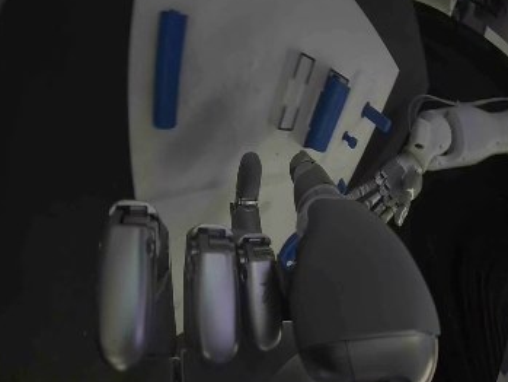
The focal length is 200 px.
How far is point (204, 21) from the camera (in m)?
0.088
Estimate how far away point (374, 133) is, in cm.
36.2
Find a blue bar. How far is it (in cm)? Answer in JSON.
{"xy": [172, 25], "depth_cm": 6.8}
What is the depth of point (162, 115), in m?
0.089
